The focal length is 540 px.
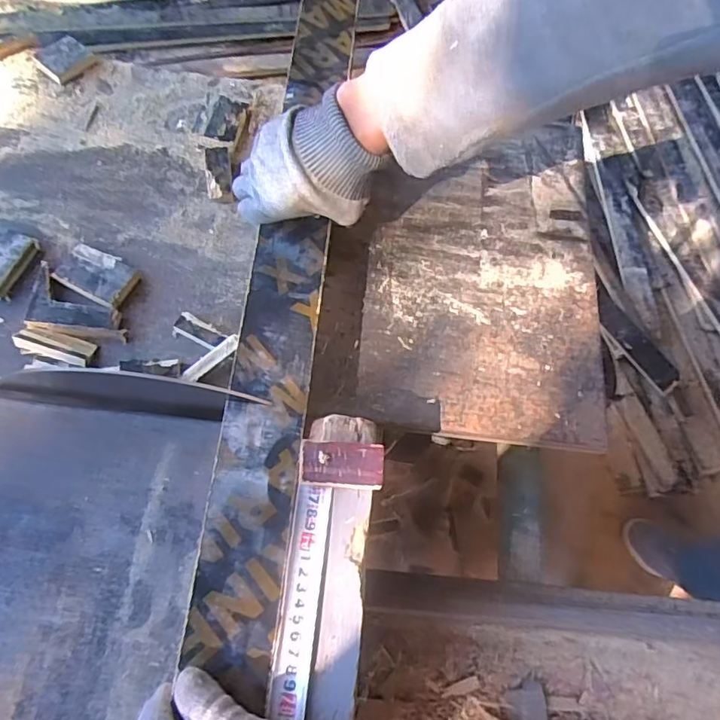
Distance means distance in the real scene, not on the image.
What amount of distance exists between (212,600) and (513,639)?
271 mm

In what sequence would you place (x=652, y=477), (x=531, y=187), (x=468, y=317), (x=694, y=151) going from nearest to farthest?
(x=468, y=317) → (x=531, y=187) → (x=652, y=477) → (x=694, y=151)

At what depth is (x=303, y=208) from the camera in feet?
1.519

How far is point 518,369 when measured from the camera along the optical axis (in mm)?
519

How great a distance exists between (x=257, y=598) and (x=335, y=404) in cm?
17.0

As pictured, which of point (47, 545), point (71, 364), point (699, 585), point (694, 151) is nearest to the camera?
point (47, 545)

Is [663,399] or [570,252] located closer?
[570,252]

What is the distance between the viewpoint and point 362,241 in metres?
0.547

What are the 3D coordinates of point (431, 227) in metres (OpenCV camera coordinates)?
(0.075, -0.139, 0.567)

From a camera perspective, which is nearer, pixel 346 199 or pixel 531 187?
pixel 346 199

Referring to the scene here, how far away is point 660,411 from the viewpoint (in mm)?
1270

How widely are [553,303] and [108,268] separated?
42.9 centimetres

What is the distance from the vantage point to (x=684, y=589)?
111.9cm

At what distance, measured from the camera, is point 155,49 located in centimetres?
142.7

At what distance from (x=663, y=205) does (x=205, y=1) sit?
1421mm

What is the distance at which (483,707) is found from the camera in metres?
0.457

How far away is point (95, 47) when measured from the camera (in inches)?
53.86

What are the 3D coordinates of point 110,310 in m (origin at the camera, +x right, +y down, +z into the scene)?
(-0.222, -0.044, 0.481)

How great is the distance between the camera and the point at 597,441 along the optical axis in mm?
503

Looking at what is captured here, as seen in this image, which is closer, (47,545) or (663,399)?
(47,545)

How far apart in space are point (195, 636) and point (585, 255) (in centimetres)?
50.6

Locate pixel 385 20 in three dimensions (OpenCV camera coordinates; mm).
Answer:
(80, -1046, 1668)

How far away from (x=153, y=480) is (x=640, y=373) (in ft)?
3.790
